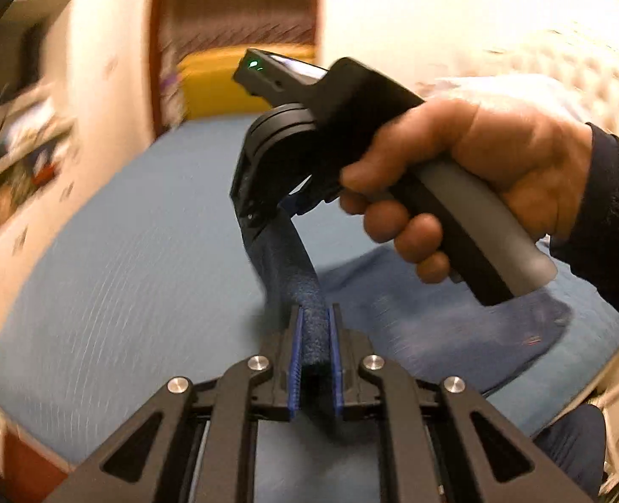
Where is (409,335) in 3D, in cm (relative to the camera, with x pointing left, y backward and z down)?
(-12.9, -31.1, 10.9)

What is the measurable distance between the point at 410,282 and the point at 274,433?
0.935ft

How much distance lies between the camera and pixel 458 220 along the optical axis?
9.2 cm

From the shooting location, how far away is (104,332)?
0.28 metres

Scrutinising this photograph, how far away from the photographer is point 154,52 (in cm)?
170.4

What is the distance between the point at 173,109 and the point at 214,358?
3114 millimetres

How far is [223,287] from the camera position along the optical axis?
0.38 metres

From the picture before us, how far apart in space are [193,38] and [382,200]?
129.09 inches

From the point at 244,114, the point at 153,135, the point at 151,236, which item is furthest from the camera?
the point at 153,135

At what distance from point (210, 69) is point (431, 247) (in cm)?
170.1

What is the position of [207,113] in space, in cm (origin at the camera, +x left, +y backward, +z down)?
(67.5, -145.2, -89.4)

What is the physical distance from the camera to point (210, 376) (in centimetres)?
26.1

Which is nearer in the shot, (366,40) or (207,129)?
(207,129)

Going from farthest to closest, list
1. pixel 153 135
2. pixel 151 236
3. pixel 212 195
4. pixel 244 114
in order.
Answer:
pixel 153 135 > pixel 244 114 > pixel 212 195 > pixel 151 236

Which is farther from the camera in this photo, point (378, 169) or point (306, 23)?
point (306, 23)

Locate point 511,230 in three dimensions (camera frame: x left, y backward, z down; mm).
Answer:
(-80, -82, -8)

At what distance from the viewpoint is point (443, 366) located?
0.887 ft

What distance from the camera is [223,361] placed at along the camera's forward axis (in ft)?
0.92

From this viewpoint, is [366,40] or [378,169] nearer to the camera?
[378,169]

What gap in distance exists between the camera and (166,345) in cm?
28.8

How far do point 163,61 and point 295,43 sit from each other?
146.5 cm

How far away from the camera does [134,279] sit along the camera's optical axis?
0.37m

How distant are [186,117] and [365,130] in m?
1.81
